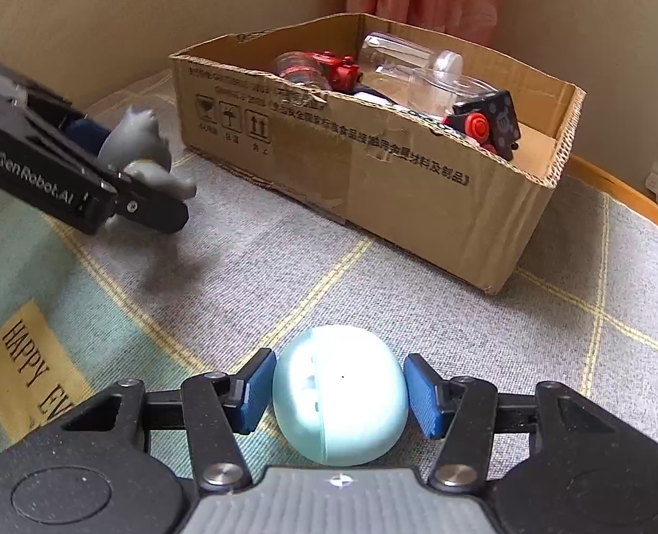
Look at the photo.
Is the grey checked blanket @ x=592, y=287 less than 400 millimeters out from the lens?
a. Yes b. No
a
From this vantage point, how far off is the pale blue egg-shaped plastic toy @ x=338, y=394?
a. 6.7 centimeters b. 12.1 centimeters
b
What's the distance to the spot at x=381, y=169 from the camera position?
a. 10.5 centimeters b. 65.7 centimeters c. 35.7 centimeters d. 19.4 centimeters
d
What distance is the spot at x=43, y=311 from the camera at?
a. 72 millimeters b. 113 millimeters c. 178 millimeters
c
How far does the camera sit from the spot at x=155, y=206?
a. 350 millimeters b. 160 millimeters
b
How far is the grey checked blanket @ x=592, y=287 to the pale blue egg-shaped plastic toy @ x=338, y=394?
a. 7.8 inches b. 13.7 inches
a
